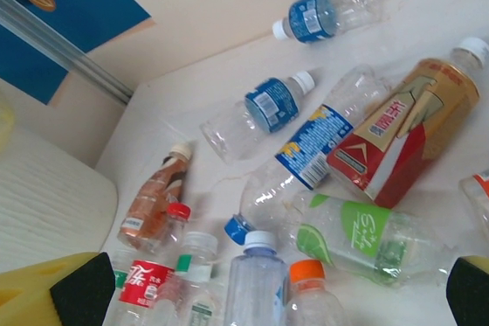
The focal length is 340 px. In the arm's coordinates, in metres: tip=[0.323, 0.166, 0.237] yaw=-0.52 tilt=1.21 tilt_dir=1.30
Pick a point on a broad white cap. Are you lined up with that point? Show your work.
Broad white cap: pixel (471, 44)
Where the gripper would land if lowered vertically: below the picture
Gap right in the picture ≈ 0.100 m
Gap up in the picture ≈ 0.240 m
Picture right, in the arm's axes = (cos(yaw), sin(yaw)) = (cos(-0.52), sin(-0.52)) = (0.868, -0.497)
Picture up, in the arm's axes = (-sin(yaw), cos(yaw)) = (0.497, 0.868)
Move = gap right * picture right + gap up * picture up = 0.100 * (0.868, -0.497) + 0.240 * (0.497, 0.868) = (0.206, 0.159) m
Target = tip + move = (0.323, 0.166) + (0.206, 0.159) = (0.529, 0.325) m
Length of the move = sqrt(0.206^2 + 0.159^2) = 0.260 m
Lined up (within 0.02 m)? 0.260 >= 0.02, so no
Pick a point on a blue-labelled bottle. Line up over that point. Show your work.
Blue-labelled bottle: pixel (324, 15)
Where the gripper would land if lowered vertically: below the picture
Gap right in the picture ≈ -0.037 m
Gap up in the picture ≈ 0.410 m
Picture right, in the arm's axes = (cos(yaw), sin(yaw)) = (cos(-0.52), sin(-0.52)) = (0.868, -0.497)
Picture up, in the arm's axes = (-sin(yaw), cos(yaw)) = (0.497, 0.868)
Move = gap right * picture right + gap up * picture up = -0.037 * (0.868, -0.497) + 0.410 * (0.497, 0.868) = (0.172, 0.374) m
Target = tip + move = (0.323, 0.166) + (0.172, 0.374) = (0.495, 0.540) m
Length of the move = sqrt(0.172^2 + 0.374^2) = 0.412 m
Lined up before the move (within 0.02 m)? 0.412 >= 0.02, so no
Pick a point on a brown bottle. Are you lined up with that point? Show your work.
Brown bottle: pixel (143, 223)
Where the gripper would land if lowered vertically: below the picture
Gap right in the picture ≈ -0.314 m
Gap up in the picture ≈ 0.165 m
Picture right, in the arm's axes = (cos(yaw), sin(yaw)) = (cos(-0.52), sin(-0.52)) = (0.868, -0.497)
Picture up, in the arm's axes = (-sin(yaw), cos(yaw)) = (0.497, 0.868)
Move = gap right * picture right + gap up * picture up = -0.314 * (0.868, -0.497) + 0.165 * (0.497, 0.868) = (-0.191, 0.299) m
Target = tip + move = (0.323, 0.166) + (-0.191, 0.299) = (0.132, 0.465) m
Length of the move = sqrt((-0.191)^2 + 0.299^2) = 0.355 m
Lined up (within 0.02 m)? 0.355 >= 0.02, so no
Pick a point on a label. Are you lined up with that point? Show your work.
Label: pixel (303, 155)
Where the gripper would land if lowered vertically: below the picture
Gap right in the picture ≈ -0.077 m
Gap up in the picture ≈ 0.178 m
Picture right, in the arm's axes = (cos(yaw), sin(yaw)) = (cos(-0.52), sin(-0.52)) = (0.868, -0.497)
Picture up, in the arm's axes = (-sin(yaw), cos(yaw)) = (0.497, 0.868)
Move = gap right * picture right + gap up * picture up = -0.077 * (0.868, -0.497) + 0.178 * (0.497, 0.868) = (0.022, 0.193) m
Target = tip + move = (0.323, 0.166) + (0.022, 0.193) = (0.345, 0.359) m
Length of the move = sqrt(0.022^2 + 0.193^2) = 0.194 m
Lined up (within 0.02 m)? 0.194 >= 0.02, so no
